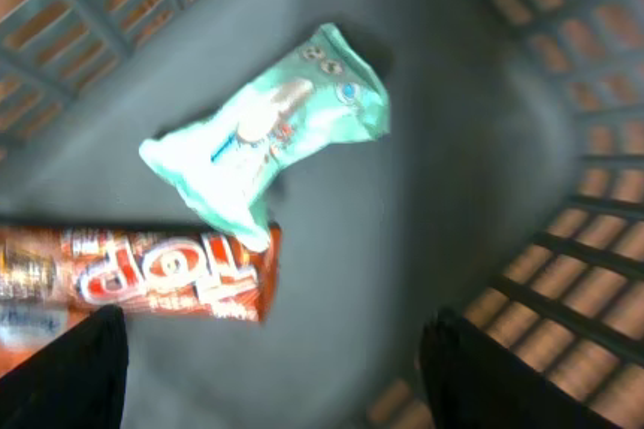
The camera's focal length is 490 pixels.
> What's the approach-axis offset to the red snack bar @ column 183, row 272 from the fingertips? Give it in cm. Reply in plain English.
13.1cm forward.
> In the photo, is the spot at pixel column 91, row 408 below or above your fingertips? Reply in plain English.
The spot at pixel column 91, row 408 appears below the fingertips in the photo.
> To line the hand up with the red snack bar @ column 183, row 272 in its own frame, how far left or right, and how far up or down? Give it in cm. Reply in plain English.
Move 4.7cm left and 9.2cm down.
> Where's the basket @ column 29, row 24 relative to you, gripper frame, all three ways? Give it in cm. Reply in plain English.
Move 8.6cm left, 4.0cm up and 10.3cm forward.
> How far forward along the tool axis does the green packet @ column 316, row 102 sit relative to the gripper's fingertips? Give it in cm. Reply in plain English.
Something like 15.6cm.
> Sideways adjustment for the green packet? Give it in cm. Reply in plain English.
Probably 2.1cm right.
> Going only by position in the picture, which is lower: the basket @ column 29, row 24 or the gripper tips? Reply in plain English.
The gripper tips are lower in the picture.
